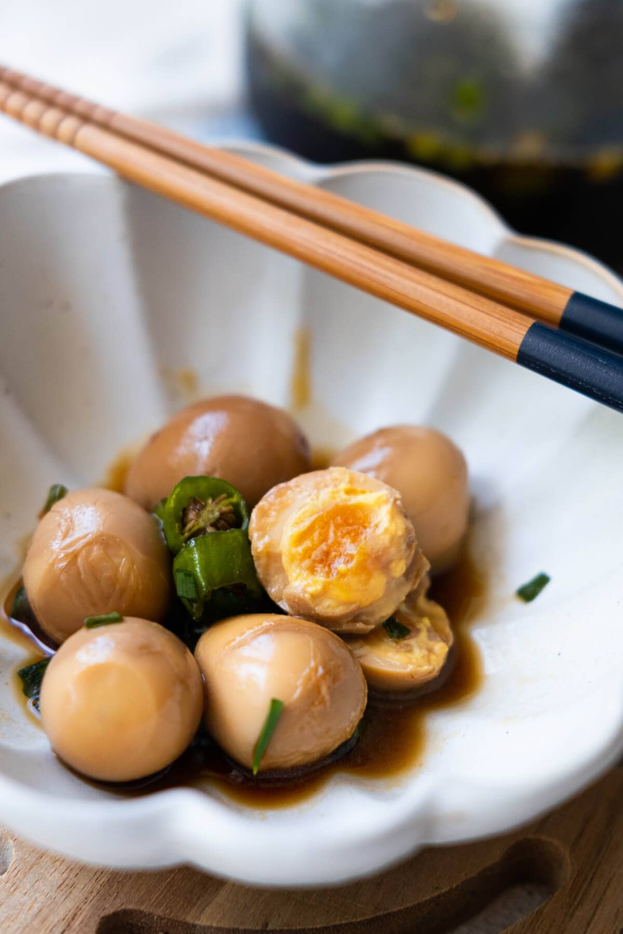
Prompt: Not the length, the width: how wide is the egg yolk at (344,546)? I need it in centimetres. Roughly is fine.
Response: ~2 centimetres

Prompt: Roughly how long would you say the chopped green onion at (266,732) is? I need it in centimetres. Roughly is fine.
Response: ~1 centimetre

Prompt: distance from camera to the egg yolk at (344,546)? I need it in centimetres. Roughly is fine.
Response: ~19 centimetres

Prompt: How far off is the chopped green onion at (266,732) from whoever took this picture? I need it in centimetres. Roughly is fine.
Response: ~18 centimetres

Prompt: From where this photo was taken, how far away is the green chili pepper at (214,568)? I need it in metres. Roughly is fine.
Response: ~0.20 metres

